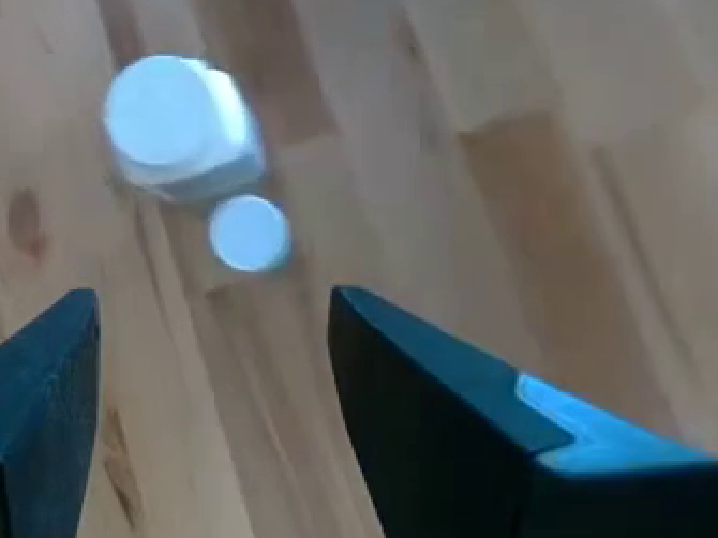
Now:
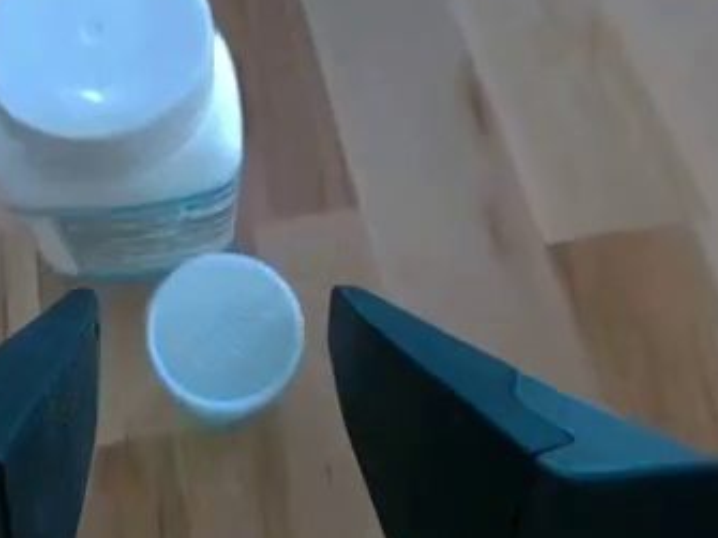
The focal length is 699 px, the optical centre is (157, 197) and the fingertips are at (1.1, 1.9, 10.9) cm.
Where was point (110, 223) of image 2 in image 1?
[187, 183]
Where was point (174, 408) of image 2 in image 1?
[237, 273]
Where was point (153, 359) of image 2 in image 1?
[217, 253]
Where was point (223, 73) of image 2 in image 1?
[229, 103]
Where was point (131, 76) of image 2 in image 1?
[178, 134]
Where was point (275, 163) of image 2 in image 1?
[285, 108]
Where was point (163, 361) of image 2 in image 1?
[223, 254]
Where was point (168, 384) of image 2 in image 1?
[229, 264]
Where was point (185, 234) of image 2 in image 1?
[230, 176]
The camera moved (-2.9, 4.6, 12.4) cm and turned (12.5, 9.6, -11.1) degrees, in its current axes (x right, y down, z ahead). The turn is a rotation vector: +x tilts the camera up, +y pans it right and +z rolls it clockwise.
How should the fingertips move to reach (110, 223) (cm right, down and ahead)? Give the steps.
Same point in image 1: (187, 183)
Lens distortion: small
Without the rotation = (187, 183) rotated by (-12.5, -9.6, 11.1) degrees = (56, 332)
Shift in y = 332 − 223 = 109 px
Pixels from centre = 332 − 197 = 135 px
Depth = (focal length × move down − pixels from centre × move ahead) / shift = (699 × 4.6 − 135 × 12.4) / 109 = (3215.4 − 1674) / 109 = 1541.4 / 109 = 14.1 cm
Right of the camera = (x − centre x) × depth / focal length = (110 − 157) × 14.1 / 699 = -0.9 cm
Down from the camera = (y − centre y) × depth / focal length = (223 − 197) × 14.1 / 699 = 0.5 cm
From the fingertips = (right, down, depth) − fingertips = (-0.9, 0.5, 14.1) − (1.1, 1.9, 10.9) = (-2.0, -1.4, 3.2) cm
Between the fingers? no
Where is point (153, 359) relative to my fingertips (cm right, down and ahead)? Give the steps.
Same point in image 1: (217, 253)
Lens distortion: small
Without the rotation = (217, 253) rotated by (-12.5, -9.6, 11.1) degrees = (72, 411)
Shift in x = 72 − 153 = -81 px
Pixels from centre = 72 − 157 = -85 px
Depth = (focal length × move right − pixels from centre × move ahead) / shift = (699 × (-2.9) − (-85) × 12.4) / (-81) = (-2027.1 − (-1054)) / (-81) = -973.1 / (-81) = 12.0 cm
Right of the camera = (x − centre x) × depth / focal length = (153 − 157) × 12.0 / 699 = -0.1 cm
Down from the camera = (y − centre y) × depth / focal length = (359 − 197) × 12.0 / 699 = 2.8 cm
From the fingertips = (right, down, depth) − fingertips = (-0.1, 2.8, 12.0) − (1.1, 1.9, 10.9) = (-1.2, 0.9, 1.1) cm
Between the fingers? maybe
